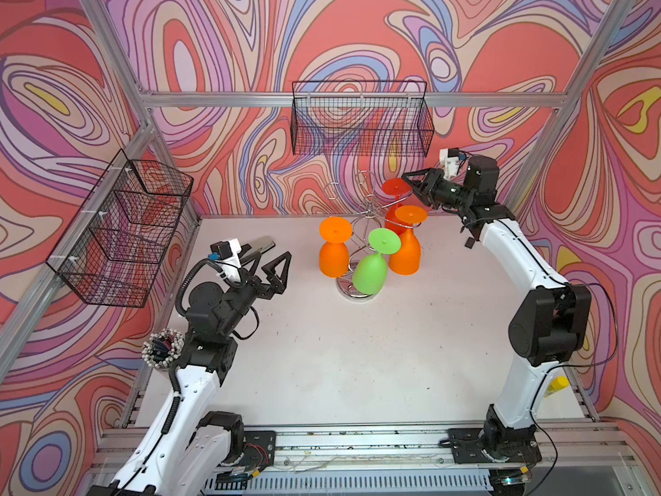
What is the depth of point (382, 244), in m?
0.733
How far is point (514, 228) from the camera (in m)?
0.627
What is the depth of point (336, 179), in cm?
116.7
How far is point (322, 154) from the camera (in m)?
1.101
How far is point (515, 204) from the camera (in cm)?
122.3
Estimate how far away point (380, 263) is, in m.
0.775
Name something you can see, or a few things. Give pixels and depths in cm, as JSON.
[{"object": "green plastic wine glass", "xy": [369, 277], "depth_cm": 79.4}, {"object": "chrome wire glass rack", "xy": [360, 187], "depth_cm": 119.9}]
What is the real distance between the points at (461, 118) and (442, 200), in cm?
40.3
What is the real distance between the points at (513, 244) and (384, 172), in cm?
63.1
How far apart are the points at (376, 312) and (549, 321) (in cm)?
53.0
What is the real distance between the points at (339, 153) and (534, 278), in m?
0.745
